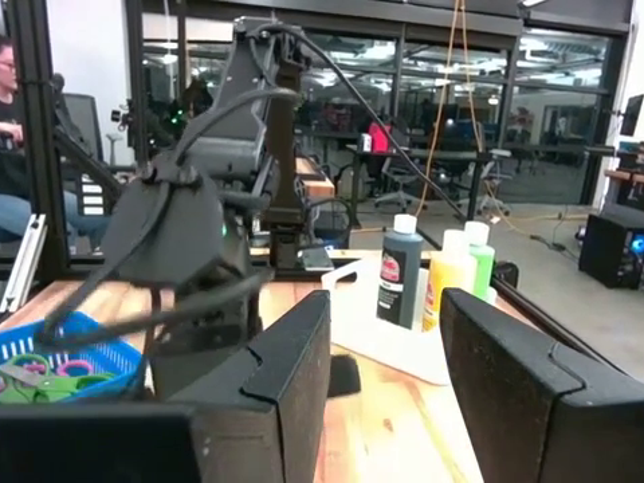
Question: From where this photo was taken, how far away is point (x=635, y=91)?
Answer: Approximately 414.7 cm

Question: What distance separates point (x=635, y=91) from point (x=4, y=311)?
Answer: Approximately 527.9 cm

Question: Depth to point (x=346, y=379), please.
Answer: Approximately 29.8 cm

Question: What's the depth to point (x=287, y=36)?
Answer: Approximately 47.0 cm

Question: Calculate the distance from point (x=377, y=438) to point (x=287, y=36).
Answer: Approximately 41.4 cm

